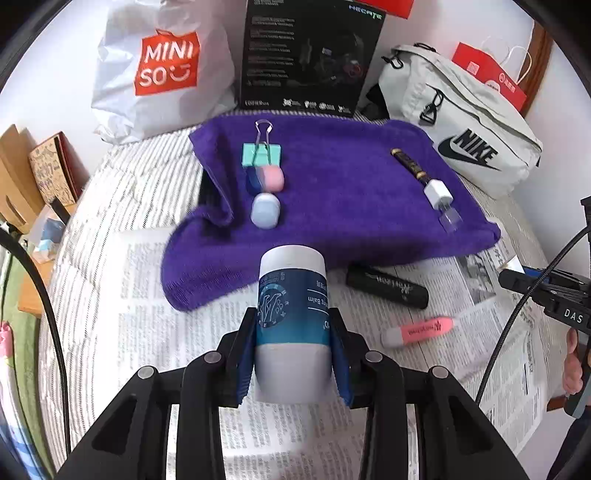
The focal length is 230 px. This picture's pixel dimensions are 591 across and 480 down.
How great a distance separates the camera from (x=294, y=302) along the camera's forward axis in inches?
3.84

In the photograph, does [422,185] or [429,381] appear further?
[422,185]

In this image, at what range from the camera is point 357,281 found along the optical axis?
0.179 metres

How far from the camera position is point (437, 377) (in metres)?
0.061

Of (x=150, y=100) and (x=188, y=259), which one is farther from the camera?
(x=150, y=100)

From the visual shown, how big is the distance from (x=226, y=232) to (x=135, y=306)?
3.94 inches

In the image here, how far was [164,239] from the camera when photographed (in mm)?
182

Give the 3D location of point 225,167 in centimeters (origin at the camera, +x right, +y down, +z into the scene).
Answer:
(-6.9, -9.2, 21.4)

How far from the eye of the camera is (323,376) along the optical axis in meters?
0.088

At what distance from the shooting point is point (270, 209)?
7.33 inches

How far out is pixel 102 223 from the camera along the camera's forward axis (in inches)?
7.28

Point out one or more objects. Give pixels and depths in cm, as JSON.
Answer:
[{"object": "binder clip", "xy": [261, 153], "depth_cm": 23.2}, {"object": "blue-and-white balm tube", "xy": [292, 325], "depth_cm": 9.2}, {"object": "purple towel", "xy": [351, 191], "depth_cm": 23.8}]

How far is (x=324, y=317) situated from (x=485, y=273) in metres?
0.263

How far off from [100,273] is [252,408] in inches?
7.04

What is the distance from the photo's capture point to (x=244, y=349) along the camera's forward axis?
8.6 cm

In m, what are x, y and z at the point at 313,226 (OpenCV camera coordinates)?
(0.019, -0.028, 0.206)

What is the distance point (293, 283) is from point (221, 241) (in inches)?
3.38

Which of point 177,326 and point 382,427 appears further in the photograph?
point 177,326
